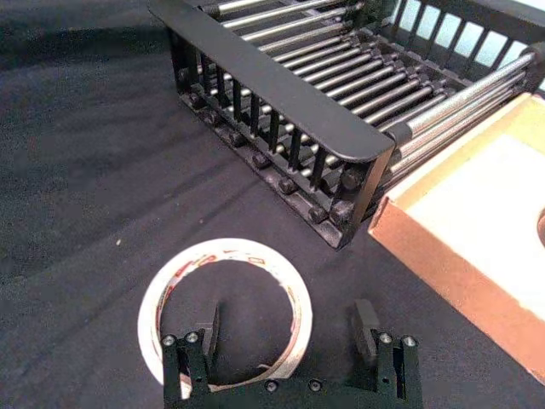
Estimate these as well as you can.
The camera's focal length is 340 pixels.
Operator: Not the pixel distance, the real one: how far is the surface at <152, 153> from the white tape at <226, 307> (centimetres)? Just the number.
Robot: 14.7
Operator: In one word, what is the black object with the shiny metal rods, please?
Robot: Basket
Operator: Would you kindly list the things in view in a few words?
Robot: Tape roll, black basket, cardboard box, gripper, dark cloth
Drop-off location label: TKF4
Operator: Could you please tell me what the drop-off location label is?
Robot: The label is TKF4.
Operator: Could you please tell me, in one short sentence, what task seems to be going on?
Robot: The gripper seems to be about to pick up a roll of tape.
